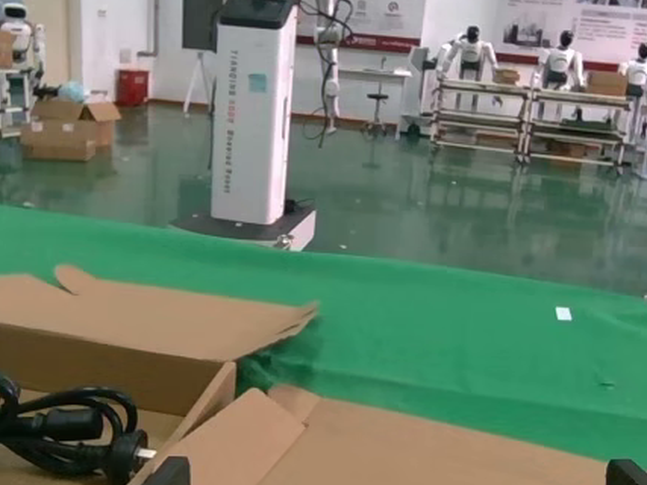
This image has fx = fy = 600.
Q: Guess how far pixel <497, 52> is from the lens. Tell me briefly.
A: About 20.5 feet.
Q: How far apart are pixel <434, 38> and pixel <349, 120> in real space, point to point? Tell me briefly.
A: Around 4.2 feet, point to point.
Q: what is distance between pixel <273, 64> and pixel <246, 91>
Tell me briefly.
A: Close to 0.5 feet.
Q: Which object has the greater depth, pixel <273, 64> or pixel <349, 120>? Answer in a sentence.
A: Pixel <349, 120> sits farther back.
